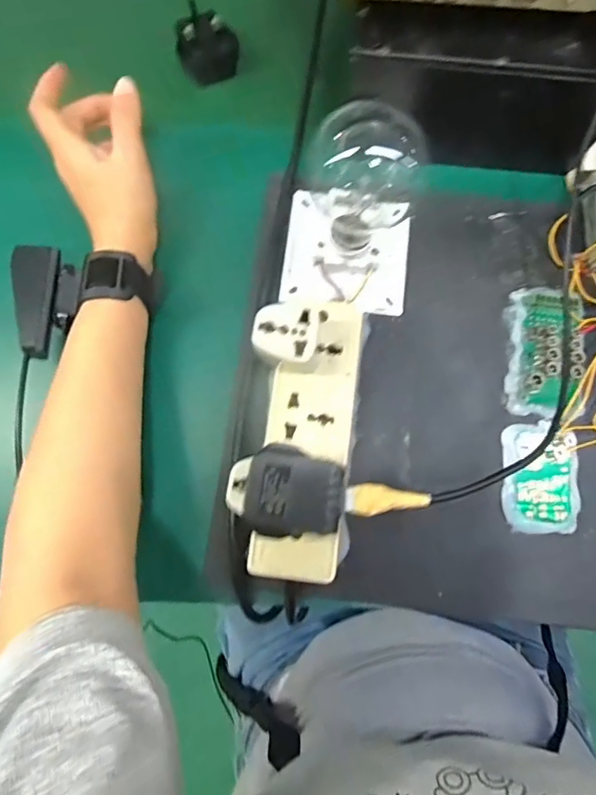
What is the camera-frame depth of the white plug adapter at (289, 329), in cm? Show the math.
Opposite edges: (251, 333), (317, 333)
Physical size across the line of sight ≈ 4.1 cm
Size in the image = 317 - 251 = 66 px
Focal length ≈ 500 px
Depth = focal length × physical size / size in the image = 500 × 4.1 / 66 = 31.1 cm
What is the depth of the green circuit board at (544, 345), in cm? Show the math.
Opposite edges: (543, 287), (545, 418)
Physical size across the line of sight ≈ 9.0 cm
Size in the image = √((545 - 543)² + (418 - 287)²) = 131 px
Depth = focal length × physical size / size in the image = 500 × 9.0 / 131 = 34.4 cm
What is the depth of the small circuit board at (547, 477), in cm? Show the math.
Opposite edges: (541, 420), (540, 534)
Physical size across the line of sight ≈ 7.5 cm
Size in the image = √((541 - 540)² + (534 - 420)²) = 114 px
Depth = focal length × physical size / size in the image = 500 × 7.5 / 114 = 32.9 cm
